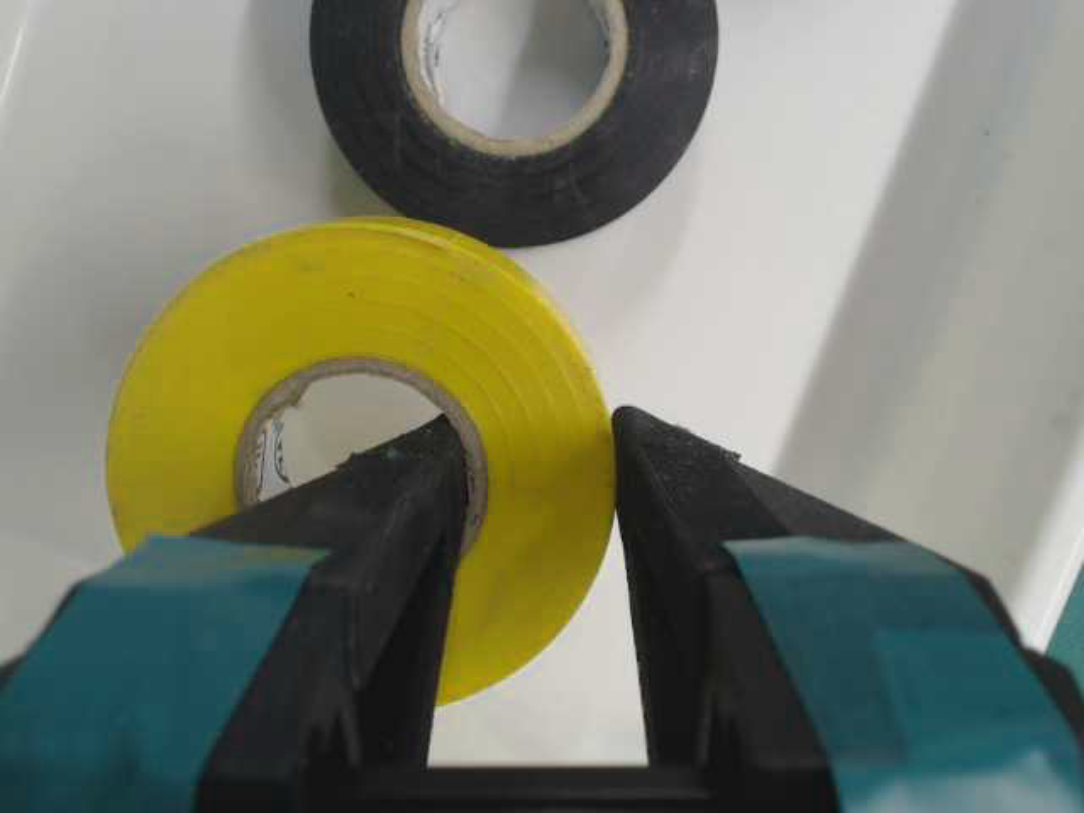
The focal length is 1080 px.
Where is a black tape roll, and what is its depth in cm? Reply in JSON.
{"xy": [536, 199], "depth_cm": 17.9}
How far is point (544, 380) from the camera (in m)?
0.132
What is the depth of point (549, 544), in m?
0.138
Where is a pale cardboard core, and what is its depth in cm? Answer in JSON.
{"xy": [514, 77], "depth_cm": 18.8}
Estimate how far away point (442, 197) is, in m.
0.179
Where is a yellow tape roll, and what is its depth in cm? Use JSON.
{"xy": [409, 295], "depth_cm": 12.9}
